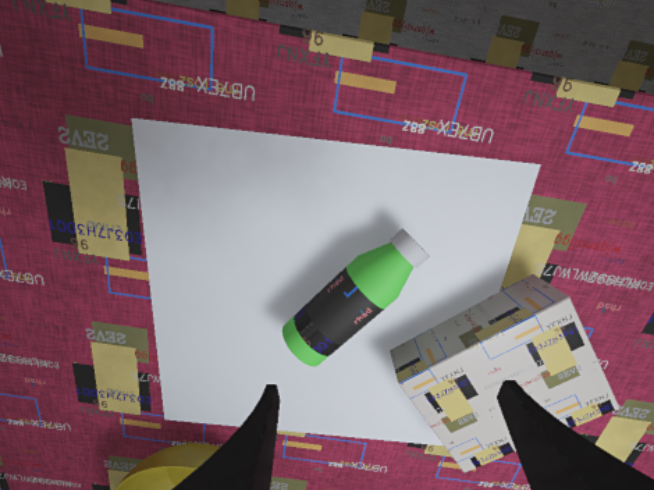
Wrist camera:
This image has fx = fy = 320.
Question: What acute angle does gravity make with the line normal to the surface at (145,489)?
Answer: 51°

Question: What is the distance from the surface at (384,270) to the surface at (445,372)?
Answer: 10 centimetres

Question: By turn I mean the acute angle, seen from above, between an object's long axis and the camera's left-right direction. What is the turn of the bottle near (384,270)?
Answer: 46°

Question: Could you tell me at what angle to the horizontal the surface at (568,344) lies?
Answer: 0°

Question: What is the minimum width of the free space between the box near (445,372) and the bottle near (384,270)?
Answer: 5 centimetres

